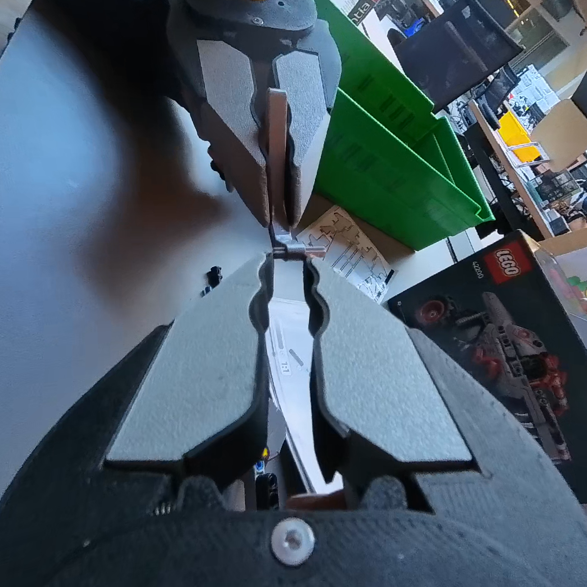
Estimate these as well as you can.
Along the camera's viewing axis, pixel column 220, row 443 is 0.07 m out.
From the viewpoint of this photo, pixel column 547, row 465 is 0.06 m away.
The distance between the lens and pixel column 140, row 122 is 0.28 m.
